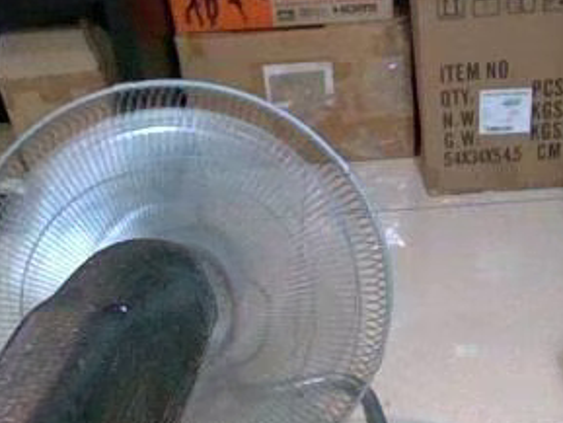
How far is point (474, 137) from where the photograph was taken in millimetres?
1293

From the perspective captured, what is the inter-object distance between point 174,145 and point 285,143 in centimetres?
10.6

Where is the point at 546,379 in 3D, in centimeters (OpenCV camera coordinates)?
(35.1, 22.3, 102.1)

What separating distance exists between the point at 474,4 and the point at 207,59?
47.2 centimetres

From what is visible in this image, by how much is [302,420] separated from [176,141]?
300 mm

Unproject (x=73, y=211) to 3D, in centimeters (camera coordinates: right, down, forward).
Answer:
(-19.6, -0.1, 79.2)

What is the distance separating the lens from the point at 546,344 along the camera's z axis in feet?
3.494

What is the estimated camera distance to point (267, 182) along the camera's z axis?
782 mm

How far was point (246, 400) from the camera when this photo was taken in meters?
0.811

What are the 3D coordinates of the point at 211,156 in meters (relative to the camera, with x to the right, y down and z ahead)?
(-0.065, -0.053, 0.780)

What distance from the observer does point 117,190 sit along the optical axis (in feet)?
2.581

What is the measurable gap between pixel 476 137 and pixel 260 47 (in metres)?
0.399

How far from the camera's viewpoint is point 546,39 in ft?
3.897

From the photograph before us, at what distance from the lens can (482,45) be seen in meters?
1.206

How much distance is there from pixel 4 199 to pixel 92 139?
11.0 cm

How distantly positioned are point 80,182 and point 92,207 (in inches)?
1.04

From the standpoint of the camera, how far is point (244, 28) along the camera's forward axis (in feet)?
4.459

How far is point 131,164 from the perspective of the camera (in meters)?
0.783
